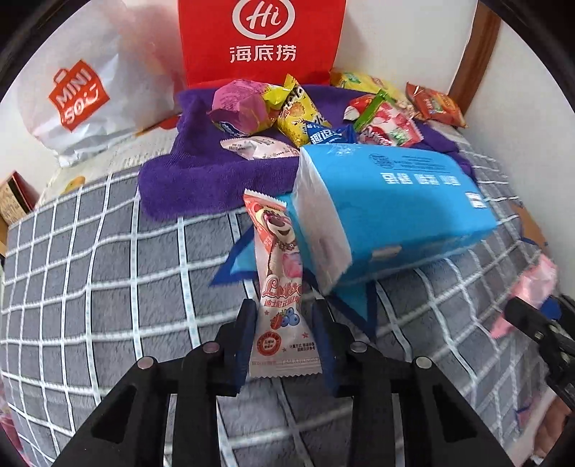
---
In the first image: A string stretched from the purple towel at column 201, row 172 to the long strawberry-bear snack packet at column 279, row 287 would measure 3.7 inches.
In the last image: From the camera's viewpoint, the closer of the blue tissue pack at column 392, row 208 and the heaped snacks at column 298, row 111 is the blue tissue pack.
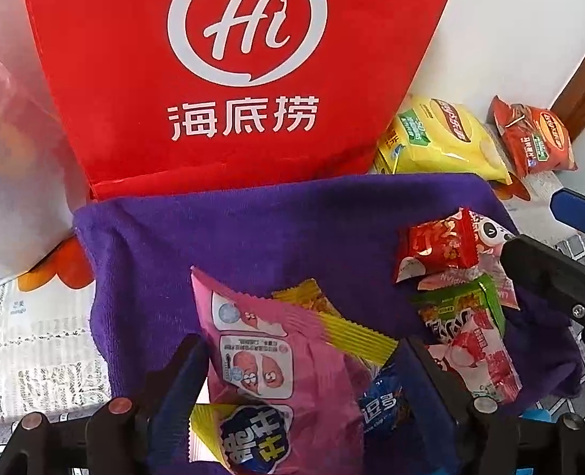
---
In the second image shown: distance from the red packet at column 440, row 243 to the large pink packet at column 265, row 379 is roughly 6.6 inches
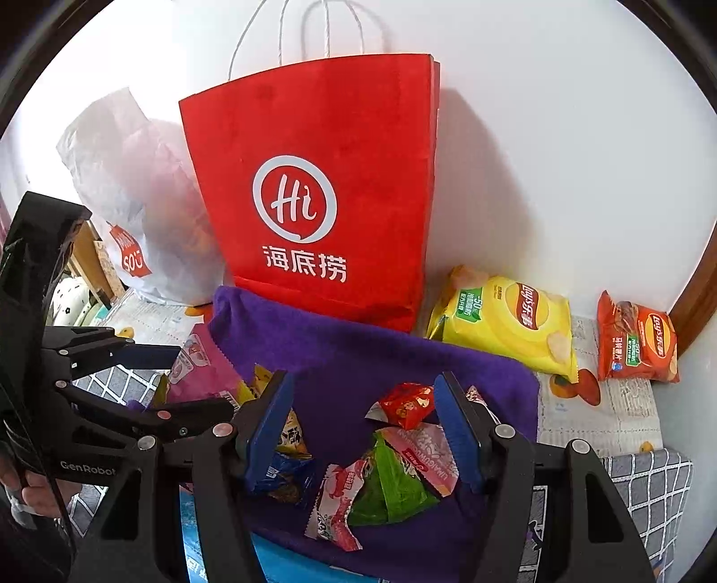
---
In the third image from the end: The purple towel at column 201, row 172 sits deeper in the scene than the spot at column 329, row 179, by 1.0 inches.
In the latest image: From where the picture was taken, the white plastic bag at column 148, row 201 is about 9.0 inches away.
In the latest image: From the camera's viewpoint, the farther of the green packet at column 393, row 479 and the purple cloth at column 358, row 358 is the purple cloth.
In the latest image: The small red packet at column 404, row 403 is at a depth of 7.8 inches.
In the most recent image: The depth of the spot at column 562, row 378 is 10.0 inches.
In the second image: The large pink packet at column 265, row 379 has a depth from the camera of 4.0 inches.
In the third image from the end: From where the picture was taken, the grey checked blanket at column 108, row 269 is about 5.2 inches away.
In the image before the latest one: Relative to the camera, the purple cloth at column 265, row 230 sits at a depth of 9.3 inches.
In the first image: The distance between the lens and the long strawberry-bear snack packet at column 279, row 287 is 4.6 inches.
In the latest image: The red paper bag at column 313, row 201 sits 8.4 inches from the camera.
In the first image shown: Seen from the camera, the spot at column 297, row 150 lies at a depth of 7.5 inches.
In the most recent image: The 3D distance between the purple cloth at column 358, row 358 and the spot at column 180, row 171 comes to 12.3 inches.
